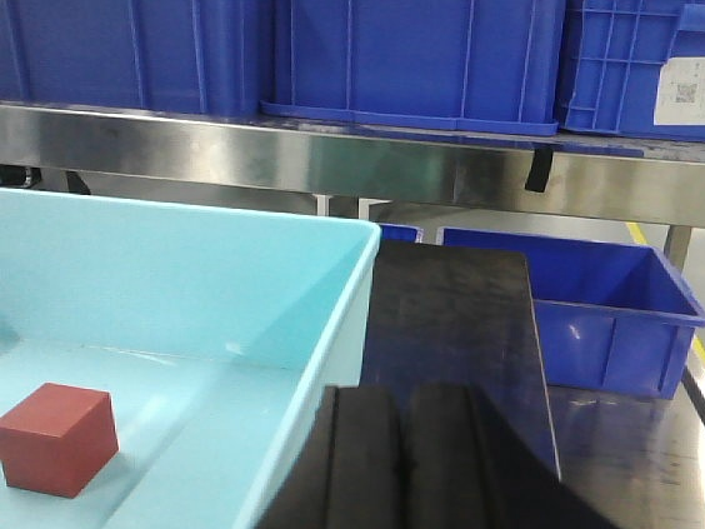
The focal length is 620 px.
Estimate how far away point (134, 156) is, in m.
0.591
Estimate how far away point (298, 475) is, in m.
0.087
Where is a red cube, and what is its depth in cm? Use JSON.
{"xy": [56, 440], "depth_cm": 26.1}
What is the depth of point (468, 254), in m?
0.575
